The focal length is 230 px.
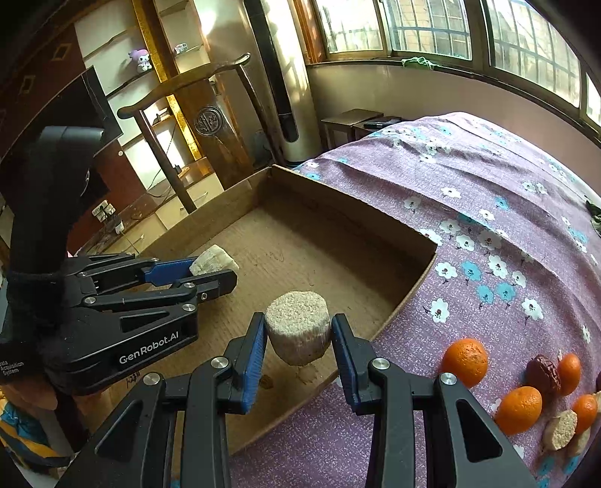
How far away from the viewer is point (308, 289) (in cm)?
18.2

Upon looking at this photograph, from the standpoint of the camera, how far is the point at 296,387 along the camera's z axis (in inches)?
5.35

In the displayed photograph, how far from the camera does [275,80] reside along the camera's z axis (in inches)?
52.43

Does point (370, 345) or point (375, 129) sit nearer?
point (370, 345)

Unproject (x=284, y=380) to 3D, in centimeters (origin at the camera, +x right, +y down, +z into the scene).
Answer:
(-0.9, 8.2, 14.0)

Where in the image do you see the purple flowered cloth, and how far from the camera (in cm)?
[488,210], 20.1 cm

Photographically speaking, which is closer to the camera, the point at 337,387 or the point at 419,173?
the point at 337,387

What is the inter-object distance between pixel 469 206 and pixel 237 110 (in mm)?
1913

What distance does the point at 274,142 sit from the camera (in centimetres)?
75.9

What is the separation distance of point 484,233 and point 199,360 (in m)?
0.286

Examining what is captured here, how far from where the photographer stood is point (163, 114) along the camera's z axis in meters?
1.324

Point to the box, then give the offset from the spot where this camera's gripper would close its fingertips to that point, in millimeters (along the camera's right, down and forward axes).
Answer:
(349, 199), offset (44, -88, 61)

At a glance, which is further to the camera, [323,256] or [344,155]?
[344,155]

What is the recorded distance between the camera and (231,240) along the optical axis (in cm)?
23.8

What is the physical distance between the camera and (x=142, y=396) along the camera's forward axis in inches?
2.06

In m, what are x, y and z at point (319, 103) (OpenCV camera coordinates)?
(0.188, -1.333, 1.650)

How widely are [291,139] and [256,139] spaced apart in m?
0.343

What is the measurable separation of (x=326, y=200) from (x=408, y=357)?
15.3 cm

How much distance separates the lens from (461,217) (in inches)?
7.66
